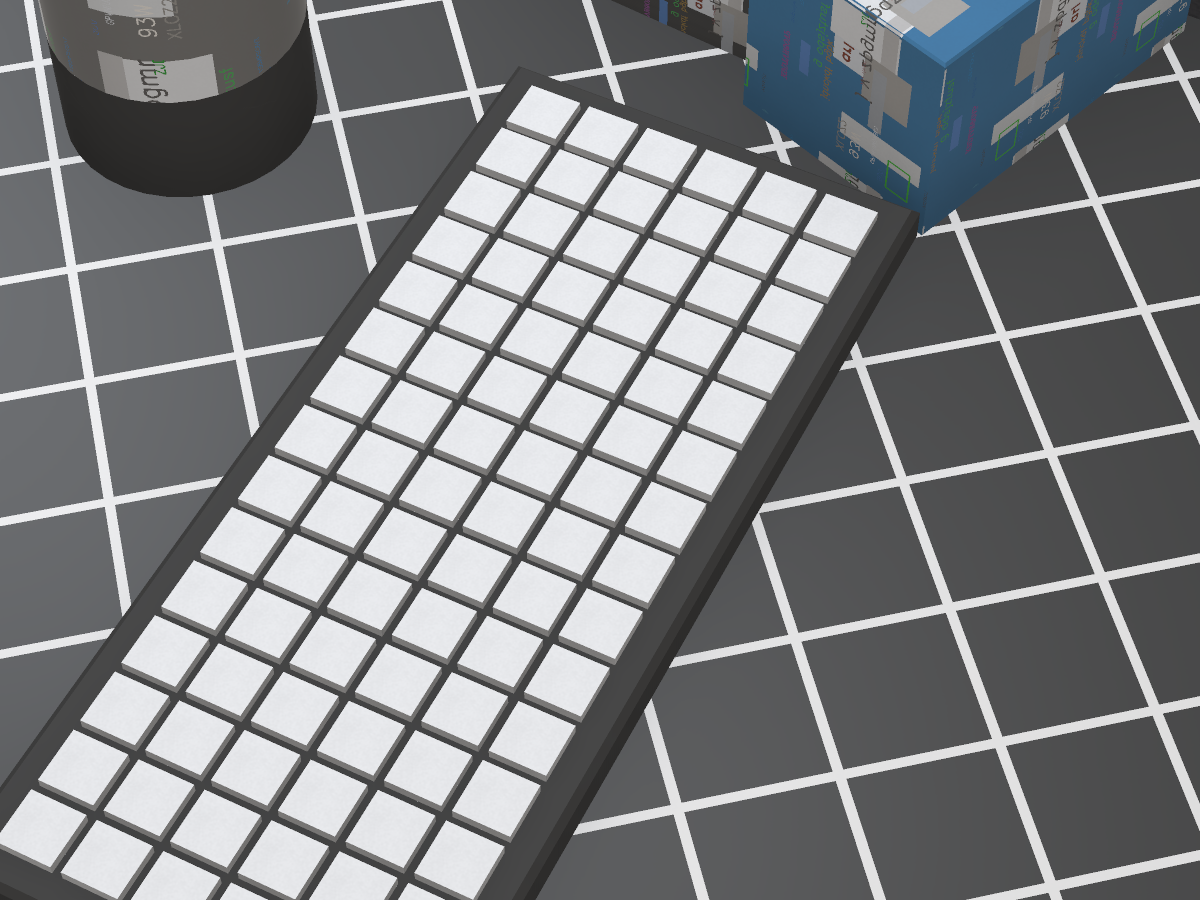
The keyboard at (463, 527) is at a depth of seven hundred forty-three millimetres.
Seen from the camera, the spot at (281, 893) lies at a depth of six hundred seventy-eight millimetres.
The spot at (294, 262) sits eight hundred eighteen millimetres from the camera.
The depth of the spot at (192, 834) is six hundred eighty-eight millimetres.
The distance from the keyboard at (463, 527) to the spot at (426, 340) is sixty-six millimetres.
